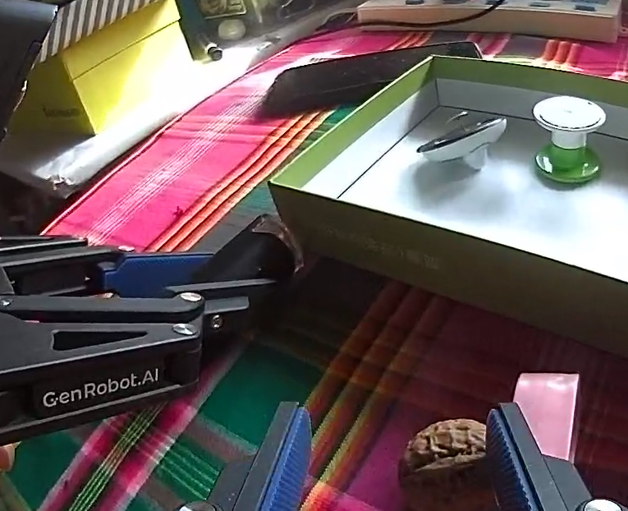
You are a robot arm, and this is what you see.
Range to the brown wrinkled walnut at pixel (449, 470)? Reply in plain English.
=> Its depth is about 11.6 cm.
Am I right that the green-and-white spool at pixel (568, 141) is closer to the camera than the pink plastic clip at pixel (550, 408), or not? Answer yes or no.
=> no
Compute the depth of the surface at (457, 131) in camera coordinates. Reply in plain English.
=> 23.7 cm.
